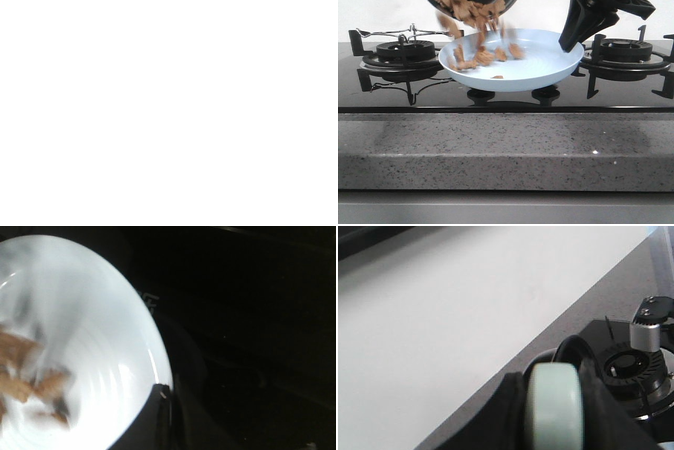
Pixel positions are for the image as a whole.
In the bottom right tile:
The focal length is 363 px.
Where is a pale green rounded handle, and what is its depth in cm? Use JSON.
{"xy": [553, 428], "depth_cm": 8.9}
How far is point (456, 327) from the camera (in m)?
0.62
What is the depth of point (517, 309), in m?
0.73
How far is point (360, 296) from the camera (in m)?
0.50
